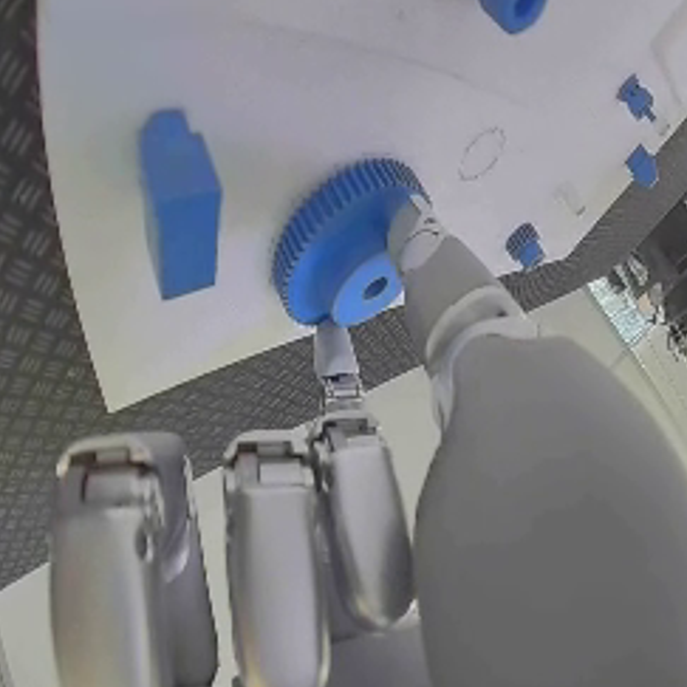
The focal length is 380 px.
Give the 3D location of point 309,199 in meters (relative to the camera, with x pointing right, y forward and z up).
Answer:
(-0.011, 0.119, 0.036)

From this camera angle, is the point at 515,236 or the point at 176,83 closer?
the point at 176,83

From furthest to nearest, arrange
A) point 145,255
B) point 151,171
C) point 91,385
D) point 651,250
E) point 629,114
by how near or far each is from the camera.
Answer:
point 651,250, point 629,114, point 91,385, point 145,255, point 151,171

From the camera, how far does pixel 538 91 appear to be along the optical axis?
0.129m

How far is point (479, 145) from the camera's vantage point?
14.2 cm

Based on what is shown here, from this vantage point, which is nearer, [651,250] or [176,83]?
[176,83]

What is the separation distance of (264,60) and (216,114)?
0.047 feet

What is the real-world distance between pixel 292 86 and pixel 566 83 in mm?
121

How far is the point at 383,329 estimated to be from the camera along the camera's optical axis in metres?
0.242

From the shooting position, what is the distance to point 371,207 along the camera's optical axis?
12.1 cm

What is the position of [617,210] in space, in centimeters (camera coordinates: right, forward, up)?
(28.1, 32.7, 12.3)

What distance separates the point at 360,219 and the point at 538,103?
8.8cm

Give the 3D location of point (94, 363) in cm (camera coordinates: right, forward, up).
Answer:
(-8.3, 11.6, -0.3)

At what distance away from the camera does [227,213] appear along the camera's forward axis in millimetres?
107

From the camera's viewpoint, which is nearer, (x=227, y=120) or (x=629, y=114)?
(x=227, y=120)

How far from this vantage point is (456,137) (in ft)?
0.432

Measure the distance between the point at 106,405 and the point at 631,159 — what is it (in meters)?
0.349

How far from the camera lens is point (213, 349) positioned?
0.151 m

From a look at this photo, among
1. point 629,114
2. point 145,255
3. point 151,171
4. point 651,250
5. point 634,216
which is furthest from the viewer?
point 651,250

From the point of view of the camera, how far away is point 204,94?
0.255ft

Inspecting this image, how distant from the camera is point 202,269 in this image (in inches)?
3.04

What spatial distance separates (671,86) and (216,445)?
0.332m

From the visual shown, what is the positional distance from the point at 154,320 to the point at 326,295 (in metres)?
0.059
